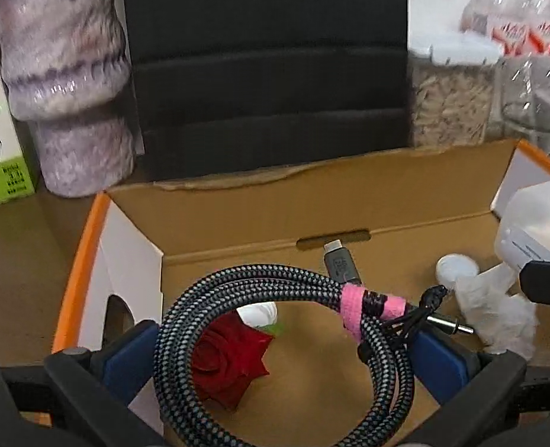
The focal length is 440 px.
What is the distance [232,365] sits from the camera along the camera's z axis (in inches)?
8.50

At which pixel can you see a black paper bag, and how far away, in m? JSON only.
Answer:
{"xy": [261, 0], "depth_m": 0.355}

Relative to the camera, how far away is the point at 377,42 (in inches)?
14.79

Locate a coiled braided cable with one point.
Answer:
[196,326]

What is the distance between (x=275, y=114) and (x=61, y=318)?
285 millimetres

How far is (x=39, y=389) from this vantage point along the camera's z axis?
0.273ft

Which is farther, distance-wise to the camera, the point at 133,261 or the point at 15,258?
the point at 15,258

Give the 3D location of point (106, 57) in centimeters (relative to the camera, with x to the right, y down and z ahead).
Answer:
(-16.1, -15.8, 37.9)

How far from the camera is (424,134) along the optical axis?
0.443m

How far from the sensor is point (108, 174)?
0.439m

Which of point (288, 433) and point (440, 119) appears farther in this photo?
point (440, 119)

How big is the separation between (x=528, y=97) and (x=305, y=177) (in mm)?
301

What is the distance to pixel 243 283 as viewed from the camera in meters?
0.159

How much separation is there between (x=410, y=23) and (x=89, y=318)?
47.4 cm

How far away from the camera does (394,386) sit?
0.430 ft

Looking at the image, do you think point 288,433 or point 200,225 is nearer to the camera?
point 288,433

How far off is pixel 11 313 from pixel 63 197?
17.6cm

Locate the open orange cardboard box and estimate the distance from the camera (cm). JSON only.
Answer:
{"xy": [83, 261], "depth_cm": 22.7}

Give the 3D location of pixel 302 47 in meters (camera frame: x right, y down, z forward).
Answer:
(0.025, -0.160, 0.379)

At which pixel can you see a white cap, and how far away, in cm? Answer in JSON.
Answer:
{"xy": [453, 264], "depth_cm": 29.6}

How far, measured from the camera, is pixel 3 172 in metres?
0.429
